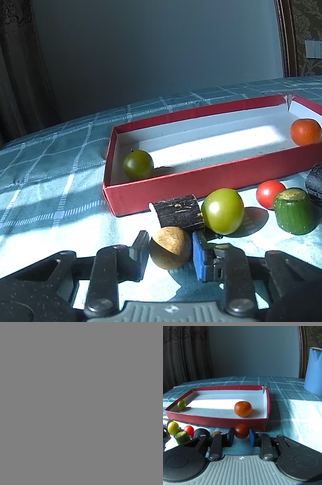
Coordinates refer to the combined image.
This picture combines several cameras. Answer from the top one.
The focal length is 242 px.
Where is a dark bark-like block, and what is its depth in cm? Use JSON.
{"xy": [178, 212], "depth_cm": 17.1}
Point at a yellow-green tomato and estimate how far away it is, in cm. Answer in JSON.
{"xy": [223, 211], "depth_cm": 17.3}
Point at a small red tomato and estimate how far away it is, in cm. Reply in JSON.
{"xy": [270, 193], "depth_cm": 19.5}
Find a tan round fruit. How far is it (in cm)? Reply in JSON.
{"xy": [170, 247], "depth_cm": 14.0}
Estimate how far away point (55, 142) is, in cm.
47.9
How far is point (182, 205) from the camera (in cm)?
17.6
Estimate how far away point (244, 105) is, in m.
0.388
